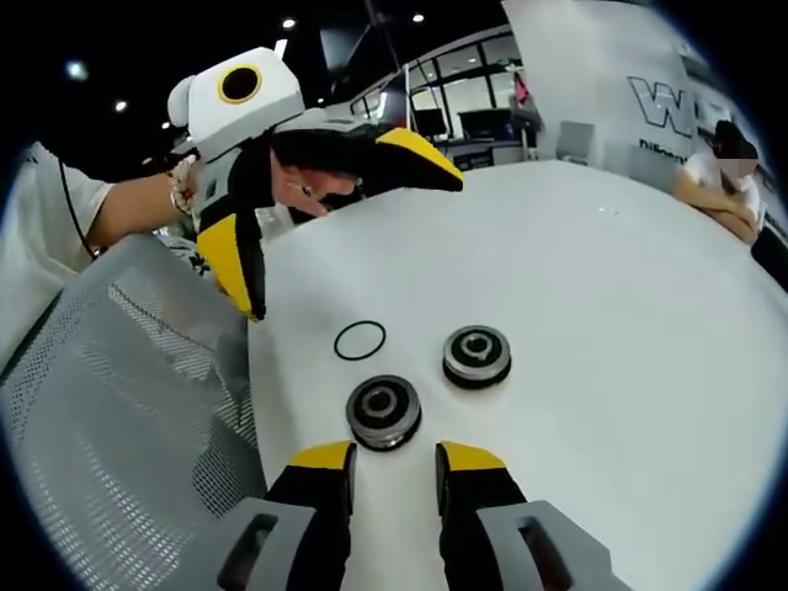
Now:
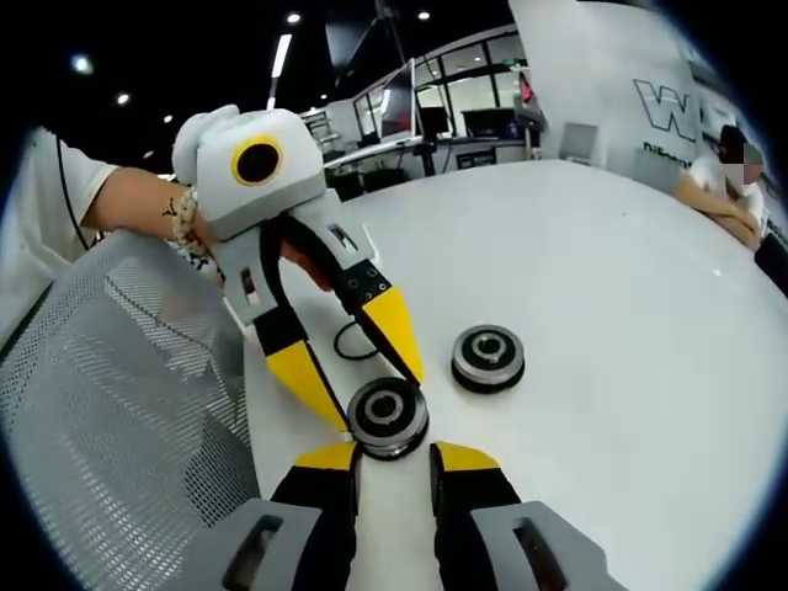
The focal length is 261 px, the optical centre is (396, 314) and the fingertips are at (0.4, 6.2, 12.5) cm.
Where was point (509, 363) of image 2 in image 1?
[496, 360]
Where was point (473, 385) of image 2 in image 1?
[462, 382]
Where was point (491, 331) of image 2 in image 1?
[479, 331]
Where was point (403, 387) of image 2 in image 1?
[397, 383]
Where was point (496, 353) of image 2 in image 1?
[484, 352]
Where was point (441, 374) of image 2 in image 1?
[432, 371]
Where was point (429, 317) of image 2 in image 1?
[421, 318]
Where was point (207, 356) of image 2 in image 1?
[210, 359]
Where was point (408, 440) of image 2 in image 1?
[402, 431]
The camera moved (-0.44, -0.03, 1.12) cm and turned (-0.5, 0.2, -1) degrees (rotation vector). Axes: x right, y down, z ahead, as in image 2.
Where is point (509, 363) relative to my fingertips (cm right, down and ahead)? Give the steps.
Same point in image 1: (496, 360)
Lens distortion: too large to triangulate
Depth by eye ≈ 13.1 cm
Right of the camera ≈ 6.1 cm
Down from the camera ≈ 2.7 cm
Offset = (right, down, depth) − fingertips = (6.1, 2.7, 13.1) − (0.4, 6.2, 12.5) = (5.7, -3.5, 0.6) cm
Would the fingertips close on that exact spot? no
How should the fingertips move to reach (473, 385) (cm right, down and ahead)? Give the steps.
Same point in image 1: (462, 382)
Lens distortion: small
With the camera's turn undone = (462, 382) rotated by (0.5, -0.2, 1) degrees = (460, 381)
Shift in x = 460 − 473 = -13 px
Pixels from centre = 460 − 396 = 64 px
Depth = (focal length × move right − pixels from centre × move ahead) ÷ shift = (261 × (-0.44) − 64 × 1.12) ÷ (-13) = (-114.84 − 71.68) ÷ (-13) = -186.52 ÷ (-13) = 14.3 cm
Right of the camera ≈ 4.5 cm
Down from the camera ≈ 4.2 cm
Offset = (right, down, depth) − fingertips = (4.5, 4.2, 14.3) − (0.4, 6.2, 12.5) = (4.1, -2.0, 1.8) cm
Would the fingertips close on that exact spot? no
